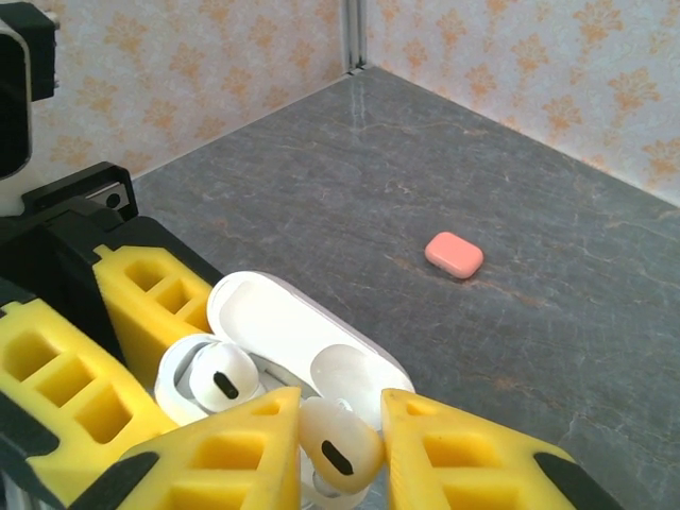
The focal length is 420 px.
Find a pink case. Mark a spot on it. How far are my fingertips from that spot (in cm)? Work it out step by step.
Where the fingertips would meet: at (345, 407), depth ~ 9.3 cm
Pink case: at (449, 252), depth ~ 45.6 cm
Ahead = object depth - fingertip depth = 45.6 - 9.3 = 36.3 cm
Right of the fingertips ~ 11.6 cm
Down from the fingertips ~ -3.4 cm
Total distance = sqrt(ahead**2 + right**2 + down**2) = sqrt(36.3**2 + 11.6**2 + (-3.4)**2) = 38.3 cm
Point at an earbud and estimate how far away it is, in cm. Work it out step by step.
Position in the image: (345, 451)
Opposite edges: (313, 466), (360, 418)
Size in pixels = sqrt((360 - 313)**2 + (466 - 418)**2) = 67 px
Physical size ~ 1.3 cm
Depth = focal length * physical size / size in pixels = 420 * 1.3 / 67 = 8.1 cm
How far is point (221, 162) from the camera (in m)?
0.626
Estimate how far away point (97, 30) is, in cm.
55.0
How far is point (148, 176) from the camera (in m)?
0.614
